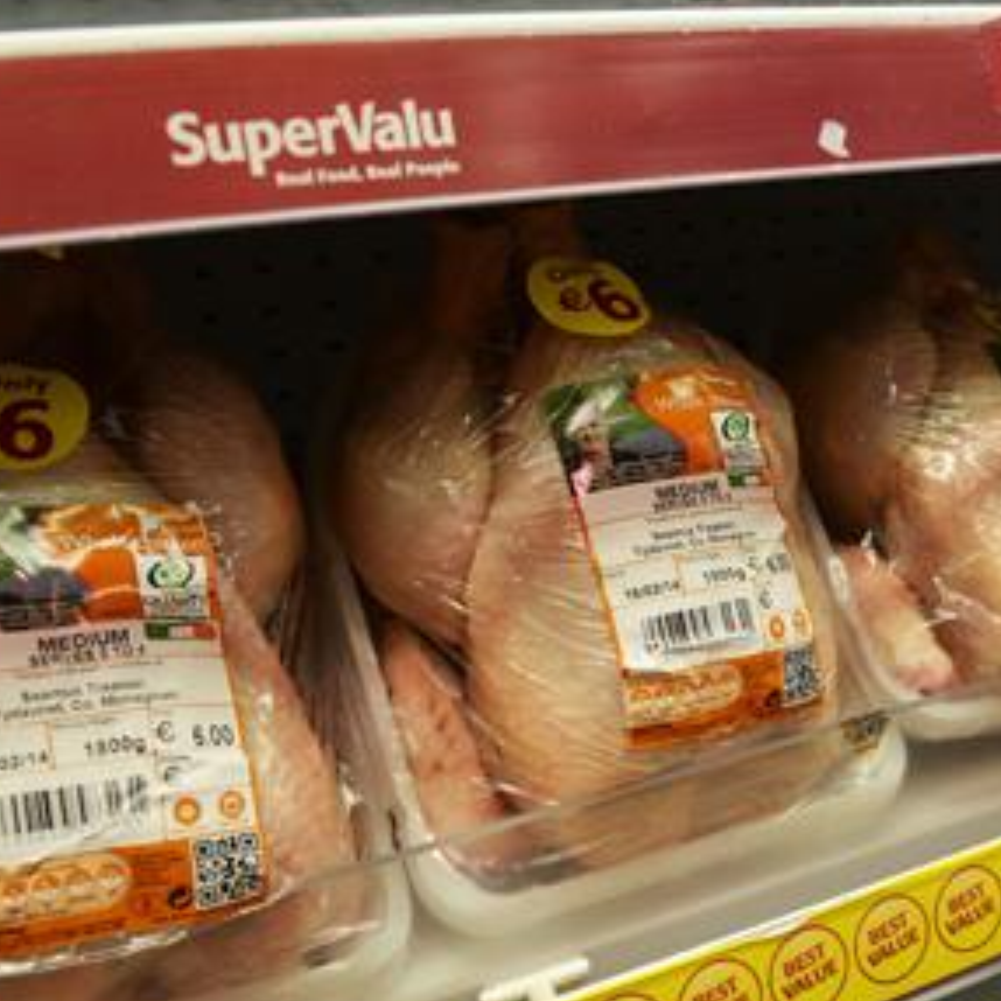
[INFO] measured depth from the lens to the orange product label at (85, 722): 55 centimetres
